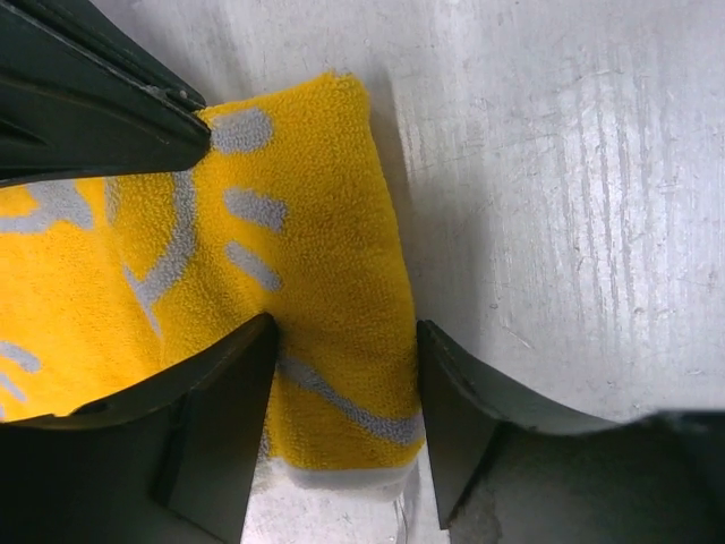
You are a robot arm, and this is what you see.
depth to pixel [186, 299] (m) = 0.148
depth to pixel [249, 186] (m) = 0.133
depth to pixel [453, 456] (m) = 0.094
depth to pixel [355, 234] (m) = 0.130
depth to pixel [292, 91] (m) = 0.126
